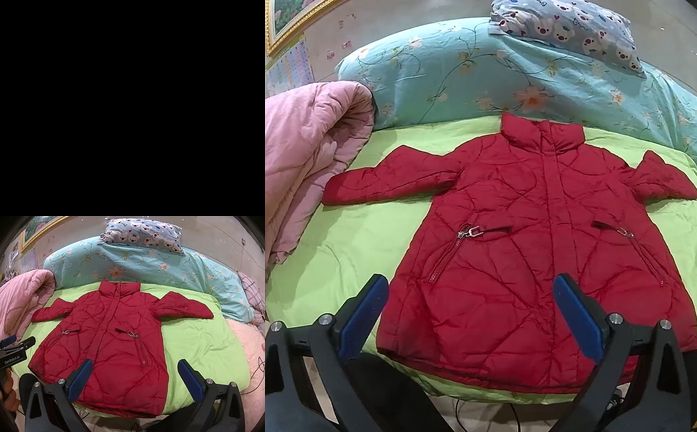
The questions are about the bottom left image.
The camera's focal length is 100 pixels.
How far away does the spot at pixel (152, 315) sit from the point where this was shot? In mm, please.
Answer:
Approximately 438mm.
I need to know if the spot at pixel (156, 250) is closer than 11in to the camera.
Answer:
No.
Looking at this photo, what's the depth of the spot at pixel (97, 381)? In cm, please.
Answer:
Approximately 24.2cm.
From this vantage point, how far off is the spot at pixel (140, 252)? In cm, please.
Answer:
Approximately 52.5cm.
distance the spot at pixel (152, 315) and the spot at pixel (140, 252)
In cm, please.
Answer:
Approximately 44.7cm.
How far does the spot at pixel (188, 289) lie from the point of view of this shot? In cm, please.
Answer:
Approximately 64.8cm.
